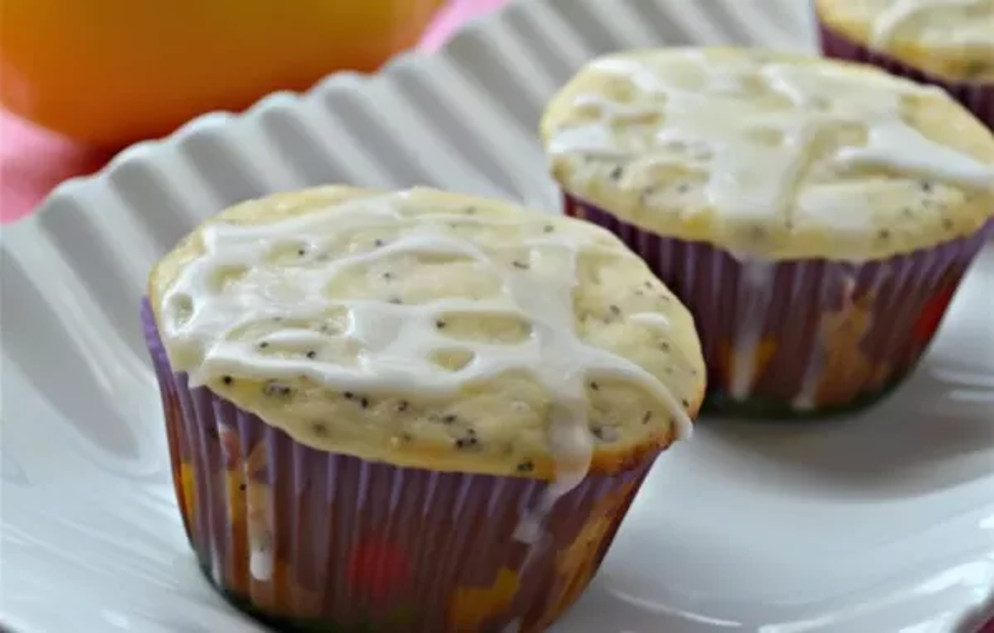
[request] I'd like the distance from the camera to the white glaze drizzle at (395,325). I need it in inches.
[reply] It's roughly 10.9 inches from the lens.
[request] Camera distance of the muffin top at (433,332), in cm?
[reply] Around 27.8 centimeters.
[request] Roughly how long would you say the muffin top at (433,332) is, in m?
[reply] Estimated 0.070 meters.
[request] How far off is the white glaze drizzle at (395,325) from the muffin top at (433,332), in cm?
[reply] Close to 0.5 centimeters.
